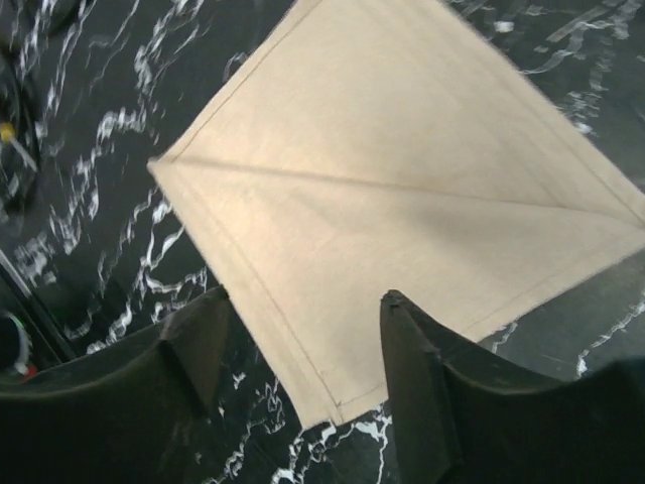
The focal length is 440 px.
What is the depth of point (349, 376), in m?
0.30
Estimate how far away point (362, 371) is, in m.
0.30
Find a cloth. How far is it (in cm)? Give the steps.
Location: (377, 168)
Edges: (217, 277), (532, 87)
Size in the image = √((532 − 217)² + (277 − 87)²) = 368 px
True size ≈ 25.7 cm
Depth = focal length × true size ÷ size in the image = 440 × 25.7 ÷ 368 = 30.7 cm
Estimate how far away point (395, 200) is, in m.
0.29
